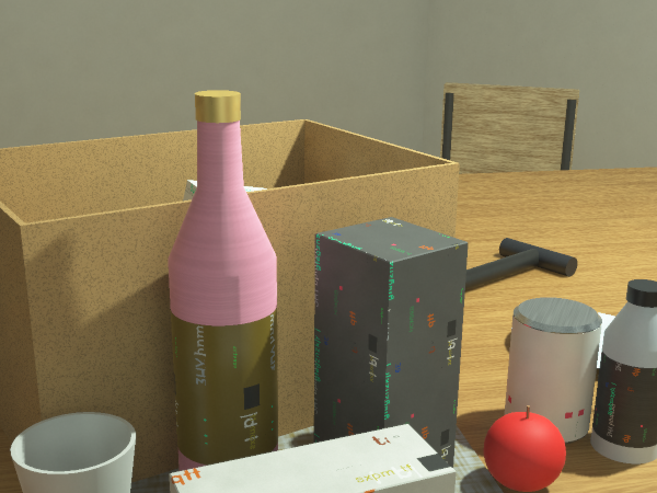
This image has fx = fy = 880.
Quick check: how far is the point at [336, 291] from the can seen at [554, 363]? A string stretched from the point at [336, 291] to the can seen at [554, 363] would measure 0.210 m.
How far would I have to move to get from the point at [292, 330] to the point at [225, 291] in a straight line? Taking depth into account, the point at [292, 330] and the point at [225, 291] are 0.148 m apart.
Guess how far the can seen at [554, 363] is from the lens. The estimated depth of the can seen at [554, 363] from the camera is 0.720 m.
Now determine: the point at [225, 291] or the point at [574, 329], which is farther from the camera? Measured from the camera, the farther of the point at [225, 291] and the point at [574, 329] is the point at [574, 329].
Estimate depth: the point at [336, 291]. The distance from the camera to the point at [336, 291] is 0.633 m.
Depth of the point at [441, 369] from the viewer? From the viewpoint of this photo, the point at [441, 369] is 0.642 m away.
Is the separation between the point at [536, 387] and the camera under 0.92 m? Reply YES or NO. YES
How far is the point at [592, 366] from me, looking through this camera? Relative to the camera, the point at [592, 366] sits at a depth of 0.733 m.
